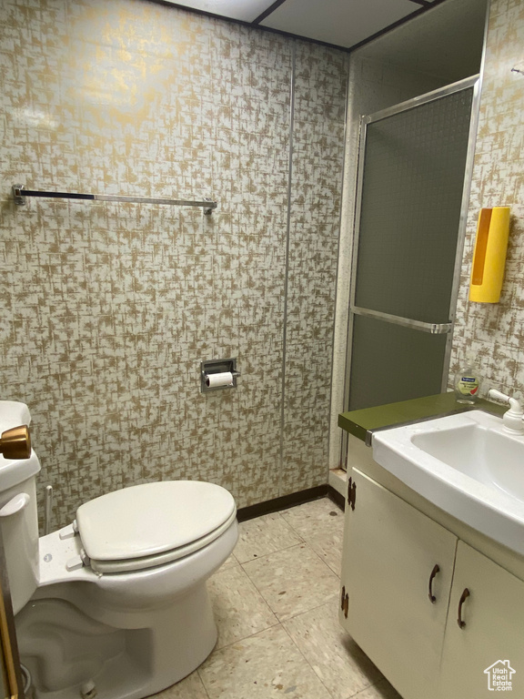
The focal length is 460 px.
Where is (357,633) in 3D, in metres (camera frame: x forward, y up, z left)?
(1.38, -0.86, -0.29)

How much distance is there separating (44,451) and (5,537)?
0.67m

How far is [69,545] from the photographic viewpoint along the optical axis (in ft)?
4.33

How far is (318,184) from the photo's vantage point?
78.4 inches

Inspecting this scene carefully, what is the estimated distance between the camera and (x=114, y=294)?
1.67m

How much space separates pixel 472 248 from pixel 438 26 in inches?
33.8

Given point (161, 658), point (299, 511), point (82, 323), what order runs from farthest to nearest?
point (299, 511)
point (82, 323)
point (161, 658)

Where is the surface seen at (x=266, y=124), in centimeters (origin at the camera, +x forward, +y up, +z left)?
(183, 90, -2)

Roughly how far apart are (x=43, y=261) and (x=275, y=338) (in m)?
0.97

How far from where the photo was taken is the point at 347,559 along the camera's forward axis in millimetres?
1402

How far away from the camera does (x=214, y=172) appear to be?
1763mm

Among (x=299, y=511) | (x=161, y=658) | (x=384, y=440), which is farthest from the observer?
(x=299, y=511)

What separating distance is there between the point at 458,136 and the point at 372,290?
682mm

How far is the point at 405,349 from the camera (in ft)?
6.13

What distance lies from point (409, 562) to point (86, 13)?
6.21 ft

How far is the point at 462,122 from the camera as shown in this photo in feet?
4.99

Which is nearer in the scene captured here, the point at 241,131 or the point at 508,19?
the point at 508,19

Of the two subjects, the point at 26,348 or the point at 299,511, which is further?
the point at 299,511

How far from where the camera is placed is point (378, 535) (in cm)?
125

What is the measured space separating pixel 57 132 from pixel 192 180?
18.6 inches

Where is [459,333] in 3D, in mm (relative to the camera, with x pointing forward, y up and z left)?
(1565, 55, -678)

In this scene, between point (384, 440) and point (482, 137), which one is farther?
point (482, 137)

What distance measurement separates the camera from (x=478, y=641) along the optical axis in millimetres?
979
